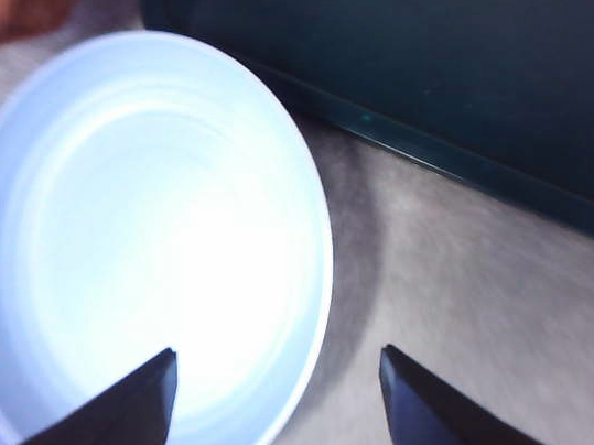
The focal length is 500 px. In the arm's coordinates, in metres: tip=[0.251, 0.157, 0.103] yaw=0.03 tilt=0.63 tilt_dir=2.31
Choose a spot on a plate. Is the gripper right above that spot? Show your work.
Plate: at (14, 178)
Going straight down, the gripper lands at: (366, 335)
Error right in the picture ≈ -0.177 m
Error up in the picture ≈ 0.071 m
Picture right, in the arm's axes = (cos(yaw), sin(yaw)) = (cos(0.03), sin(0.03)) = (1.000, 0.030)
Picture up, in the arm's axes = (-sin(yaw), cos(yaw)) = (-0.030, 1.000)
Move = error right × picture right + error up × picture up = -0.177 × (1.000, 0.030) + 0.071 × (-0.030, 1.000) = (-0.179, 0.066) m
Goal = tip + move = (0.251, 0.157) + (-0.179, 0.066) = (0.072, 0.223) m
Distance to move = √((-0.179)² + 0.066²) = 0.191 m
Lined up (within 0.02 m)? 0.191 ≥ 0.02, so no
